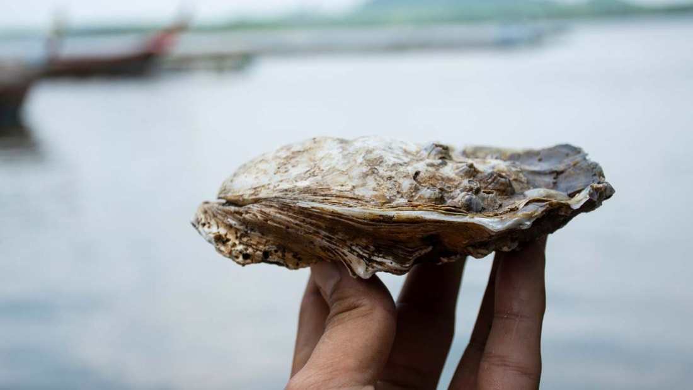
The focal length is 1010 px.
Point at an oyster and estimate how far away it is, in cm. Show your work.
Position in the image: (396, 203)
Edges: (195, 217), (611, 189)
Size in pixels = √((611 − 195)² + (217 − 189)²) = 417 px
Actual size ≈ 13.0 cm
Depth = focal length × actual size / size in pixels = 1010 × 13.0 / 417 = 31.5 cm
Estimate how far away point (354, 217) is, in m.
0.303
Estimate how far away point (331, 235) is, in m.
0.312
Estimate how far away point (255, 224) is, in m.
0.323
